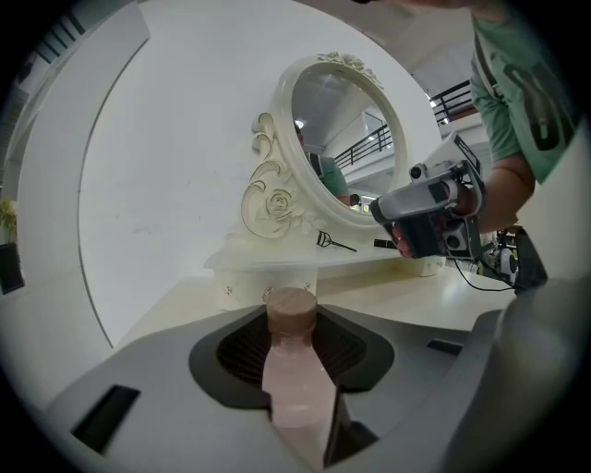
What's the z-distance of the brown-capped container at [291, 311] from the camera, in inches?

~3.3 inches

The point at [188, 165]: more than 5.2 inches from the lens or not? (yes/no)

yes

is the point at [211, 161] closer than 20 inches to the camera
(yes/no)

yes

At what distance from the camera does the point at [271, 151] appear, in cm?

~29.1 centimeters

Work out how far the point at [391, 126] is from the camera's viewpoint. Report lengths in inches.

~16.6 inches

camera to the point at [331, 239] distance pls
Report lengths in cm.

~35.4 centimeters

